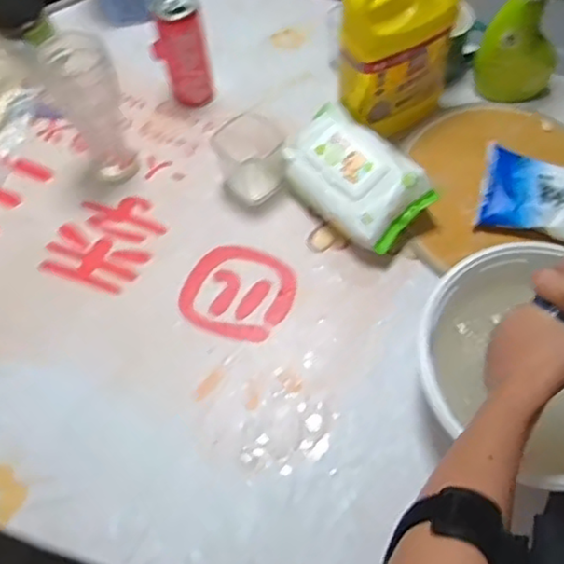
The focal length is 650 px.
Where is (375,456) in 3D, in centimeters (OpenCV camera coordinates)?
(9.4, 17.4, 65.1)

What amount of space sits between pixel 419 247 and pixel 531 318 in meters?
0.275

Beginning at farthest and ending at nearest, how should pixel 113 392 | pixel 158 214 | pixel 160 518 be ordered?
pixel 158 214 > pixel 113 392 > pixel 160 518

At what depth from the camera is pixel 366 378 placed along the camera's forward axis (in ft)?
2.264

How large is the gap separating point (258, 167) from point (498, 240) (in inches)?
11.58

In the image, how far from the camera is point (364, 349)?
27.80 inches

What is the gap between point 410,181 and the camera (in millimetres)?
708

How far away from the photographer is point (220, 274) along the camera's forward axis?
2.443 feet

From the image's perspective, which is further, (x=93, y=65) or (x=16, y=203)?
(x=16, y=203)

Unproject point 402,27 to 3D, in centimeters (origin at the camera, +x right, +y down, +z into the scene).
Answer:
(12.9, -27.3, 67.8)

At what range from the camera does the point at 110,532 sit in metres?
0.631

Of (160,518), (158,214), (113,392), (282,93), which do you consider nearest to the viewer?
(160,518)

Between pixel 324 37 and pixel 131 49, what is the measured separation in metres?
0.274

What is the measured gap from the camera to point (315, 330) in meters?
0.722

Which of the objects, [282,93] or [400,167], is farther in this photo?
[282,93]

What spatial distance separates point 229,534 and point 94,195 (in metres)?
0.430

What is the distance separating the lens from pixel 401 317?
715 mm

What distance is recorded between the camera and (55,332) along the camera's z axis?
2.401 feet

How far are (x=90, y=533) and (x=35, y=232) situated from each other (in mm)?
349

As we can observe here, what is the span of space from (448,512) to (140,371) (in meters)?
0.438

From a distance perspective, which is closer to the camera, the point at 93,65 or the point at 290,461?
the point at 290,461

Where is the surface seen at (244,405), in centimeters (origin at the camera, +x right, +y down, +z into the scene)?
(-3.6, 12.6, 68.2)

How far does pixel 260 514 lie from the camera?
2.057 feet
